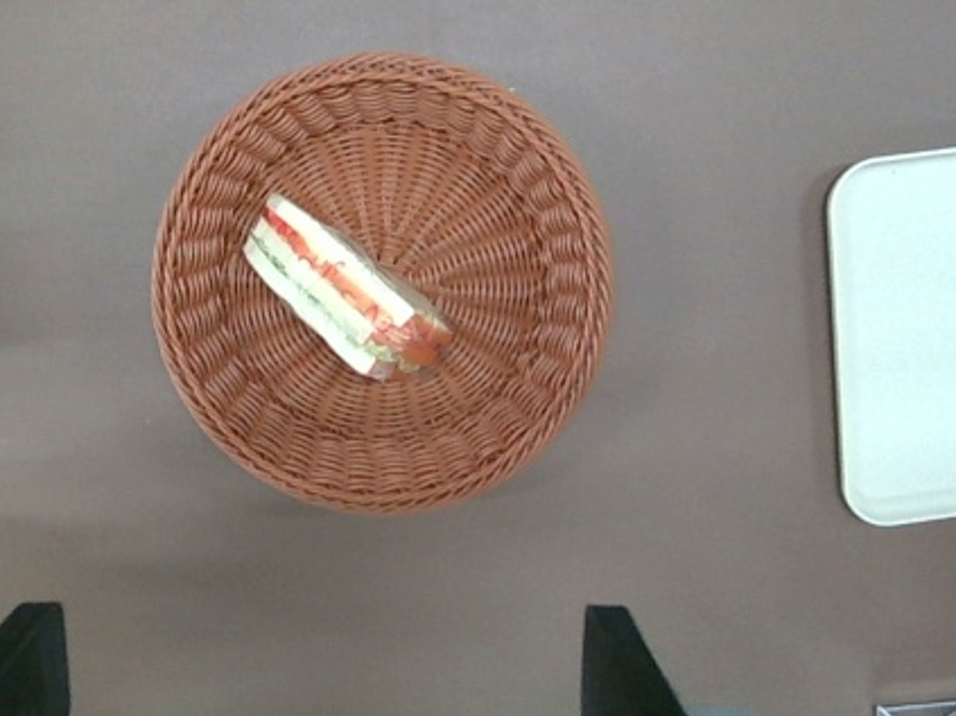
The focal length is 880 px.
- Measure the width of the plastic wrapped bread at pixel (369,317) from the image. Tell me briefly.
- I'd estimate 54 millimetres.
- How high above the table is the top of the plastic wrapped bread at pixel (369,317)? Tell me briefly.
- It reaches 130 millimetres.
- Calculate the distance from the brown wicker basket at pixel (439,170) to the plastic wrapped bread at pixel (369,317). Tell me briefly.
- It comes to 145 millimetres.
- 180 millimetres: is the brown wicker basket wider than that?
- Yes
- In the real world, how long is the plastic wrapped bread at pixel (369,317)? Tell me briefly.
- It comes to about 148 millimetres.
